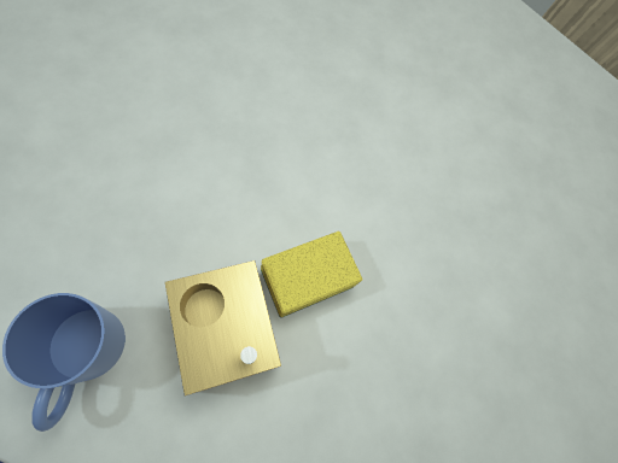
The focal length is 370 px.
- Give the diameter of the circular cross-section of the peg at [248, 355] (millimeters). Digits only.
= 13
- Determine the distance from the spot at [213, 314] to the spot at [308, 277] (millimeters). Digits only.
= 102
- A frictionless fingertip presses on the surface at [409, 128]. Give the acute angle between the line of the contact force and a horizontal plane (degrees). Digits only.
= 90
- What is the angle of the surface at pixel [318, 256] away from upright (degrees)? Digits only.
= 90
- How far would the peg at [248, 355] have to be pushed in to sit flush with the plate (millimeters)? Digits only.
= 41
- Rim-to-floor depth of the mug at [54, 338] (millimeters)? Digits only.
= 65
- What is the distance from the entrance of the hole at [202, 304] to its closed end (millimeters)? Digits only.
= 31
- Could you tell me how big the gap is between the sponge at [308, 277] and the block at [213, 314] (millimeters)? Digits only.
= 8
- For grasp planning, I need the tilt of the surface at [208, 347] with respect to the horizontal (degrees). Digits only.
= 0
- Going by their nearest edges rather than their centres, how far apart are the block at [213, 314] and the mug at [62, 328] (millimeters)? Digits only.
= 52
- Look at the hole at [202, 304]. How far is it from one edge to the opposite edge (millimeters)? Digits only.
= 40
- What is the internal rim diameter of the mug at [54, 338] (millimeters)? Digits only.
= 72
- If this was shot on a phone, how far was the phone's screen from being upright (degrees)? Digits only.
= 68
